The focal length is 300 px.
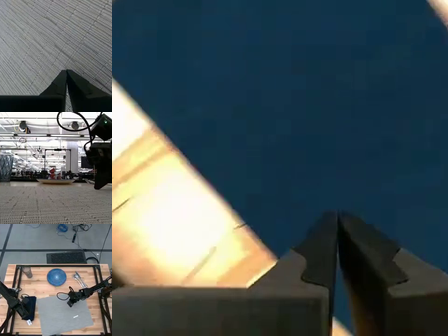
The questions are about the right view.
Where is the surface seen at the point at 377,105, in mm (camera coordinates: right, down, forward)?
(43, -27, 130)

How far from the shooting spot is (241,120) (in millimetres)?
137

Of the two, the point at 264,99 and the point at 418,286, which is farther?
the point at 264,99

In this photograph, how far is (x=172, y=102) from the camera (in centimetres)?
13.8

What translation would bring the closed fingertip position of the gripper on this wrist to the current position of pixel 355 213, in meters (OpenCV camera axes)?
(0.015, 0.001, 0.031)

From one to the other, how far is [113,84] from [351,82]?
0.347 feet

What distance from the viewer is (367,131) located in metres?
0.132

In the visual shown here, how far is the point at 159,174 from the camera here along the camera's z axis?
0.150 m

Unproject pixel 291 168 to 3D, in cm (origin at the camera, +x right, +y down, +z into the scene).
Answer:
(0.6, 0.0, 13.8)

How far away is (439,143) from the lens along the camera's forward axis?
0.131 metres

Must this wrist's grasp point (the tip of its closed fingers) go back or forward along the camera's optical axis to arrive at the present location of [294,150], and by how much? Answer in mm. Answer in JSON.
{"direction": "forward", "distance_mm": 29}

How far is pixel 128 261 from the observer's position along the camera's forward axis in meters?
0.160

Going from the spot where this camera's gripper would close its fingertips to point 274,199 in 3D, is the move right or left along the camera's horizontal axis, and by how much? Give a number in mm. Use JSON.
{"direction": "left", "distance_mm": 23}

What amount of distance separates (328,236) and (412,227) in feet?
0.255

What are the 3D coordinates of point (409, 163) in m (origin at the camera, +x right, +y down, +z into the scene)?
(0.059, -0.002, 0.133)

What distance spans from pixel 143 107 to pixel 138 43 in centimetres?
2.7

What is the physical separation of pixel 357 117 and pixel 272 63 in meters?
0.044

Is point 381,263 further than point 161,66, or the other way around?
point 161,66

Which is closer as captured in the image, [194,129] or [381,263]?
[381,263]

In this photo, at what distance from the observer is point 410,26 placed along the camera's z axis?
0.123 metres

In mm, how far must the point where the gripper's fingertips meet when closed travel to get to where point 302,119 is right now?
50

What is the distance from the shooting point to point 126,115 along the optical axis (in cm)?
14.5

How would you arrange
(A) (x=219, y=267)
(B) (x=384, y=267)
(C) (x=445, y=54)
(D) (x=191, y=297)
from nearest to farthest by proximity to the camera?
(D) (x=191, y=297)
(B) (x=384, y=267)
(C) (x=445, y=54)
(A) (x=219, y=267)

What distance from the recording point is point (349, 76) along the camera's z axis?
129 millimetres

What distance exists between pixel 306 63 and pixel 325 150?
0.038 meters

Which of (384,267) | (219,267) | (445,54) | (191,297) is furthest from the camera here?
(219,267)

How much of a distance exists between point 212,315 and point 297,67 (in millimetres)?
114
